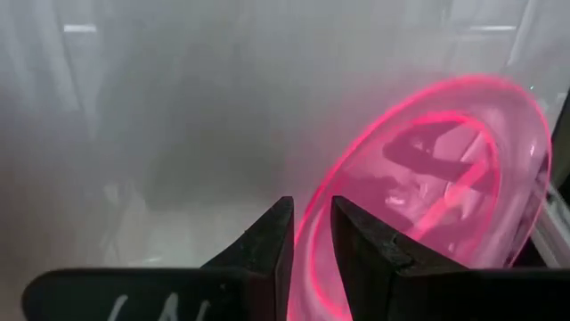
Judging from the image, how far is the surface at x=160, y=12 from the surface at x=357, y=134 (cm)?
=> It's about 7.8 cm.
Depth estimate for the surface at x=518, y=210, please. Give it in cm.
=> That's 16.9 cm.
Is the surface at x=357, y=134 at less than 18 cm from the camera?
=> Yep.
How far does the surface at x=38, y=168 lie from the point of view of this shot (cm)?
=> Around 7.5 cm.
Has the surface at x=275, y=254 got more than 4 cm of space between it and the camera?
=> Yep.
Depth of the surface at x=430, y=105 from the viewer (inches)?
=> Approximately 4.8 in.
